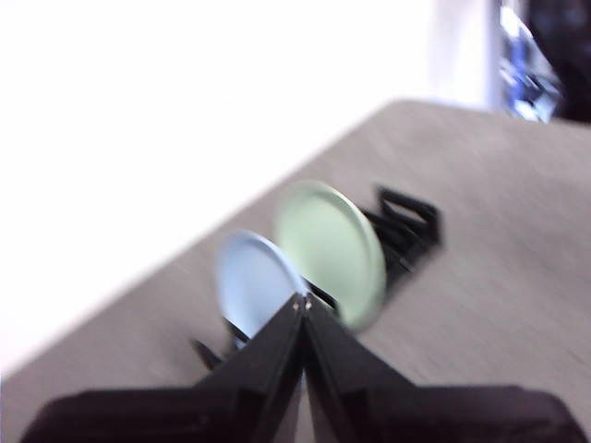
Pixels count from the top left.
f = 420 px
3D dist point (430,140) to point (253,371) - 92.3 centimetres
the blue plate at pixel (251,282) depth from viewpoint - 57.8 centimetres
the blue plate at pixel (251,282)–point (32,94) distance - 43.1 centimetres
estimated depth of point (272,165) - 96.2 centimetres
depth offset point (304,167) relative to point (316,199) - 37.7 centimetres
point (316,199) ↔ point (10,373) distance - 59.6 centimetres
